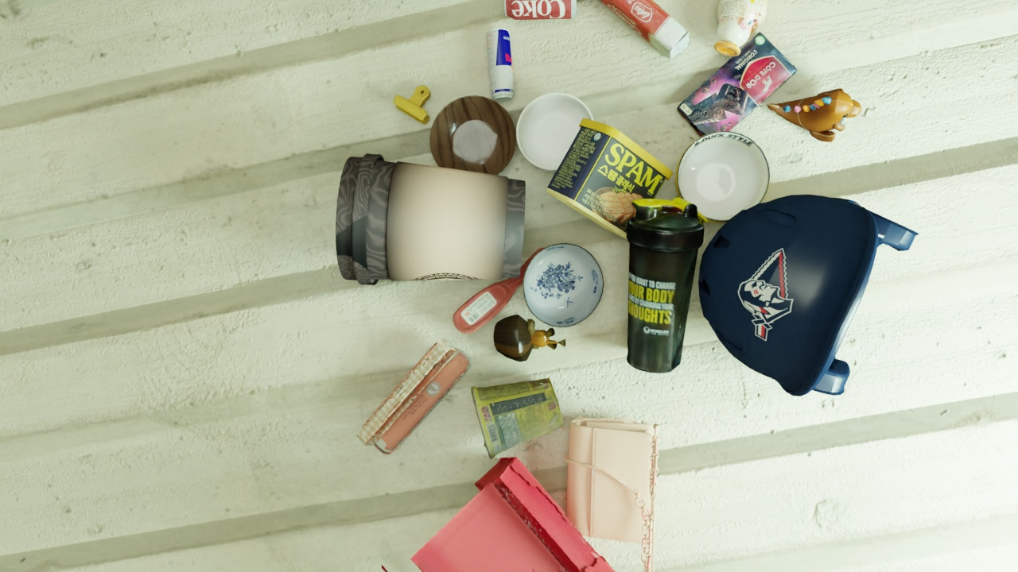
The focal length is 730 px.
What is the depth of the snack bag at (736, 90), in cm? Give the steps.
Edge pixels: (693, 128), (779, 51)
Physical size ≈ 15.7 cm
Size in pixels = √((779 − 693)² + (128 − 51)²) = 115 px
Depth = focal length × physical size / size in pixels = 730 × 15.7 / 115 = 99.7 cm
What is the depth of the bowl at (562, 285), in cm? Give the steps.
Edge pixels: (562, 243), (562, 327)
Physical size ≈ 11.3 cm
Size in pixels = 327 − 243 = 84 px
Depth = focal length × physical size / size in pixels = 730 × 11.3 / 84 = 98.2 cm
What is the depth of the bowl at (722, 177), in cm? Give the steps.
Edge pixels: (676, 176), (770, 176)
Physical size ≈ 12.4 cm
Size in pixels = 770 − 676 = 94 px
Depth = focal length × physical size / size in pixels = 730 × 12.4 / 94 = 96.3 cm
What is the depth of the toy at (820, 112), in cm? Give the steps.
Edge pixels: (767, 106), (860, 111)
Physical size ≈ 12.0 cm
Size in pixels = √((860 − 767)² + (111 − 106)²) = 93 px
Depth = focal length × physical size / size in pixels = 730 × 12.0 / 93 = 94.2 cm
